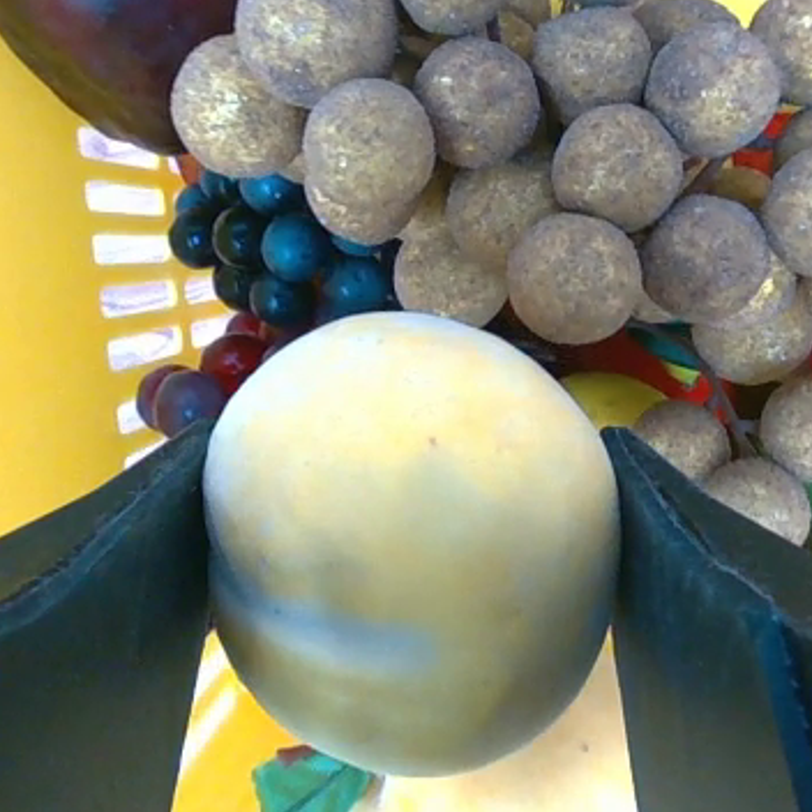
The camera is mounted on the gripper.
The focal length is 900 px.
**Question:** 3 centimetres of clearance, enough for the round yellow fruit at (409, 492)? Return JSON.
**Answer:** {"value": false}

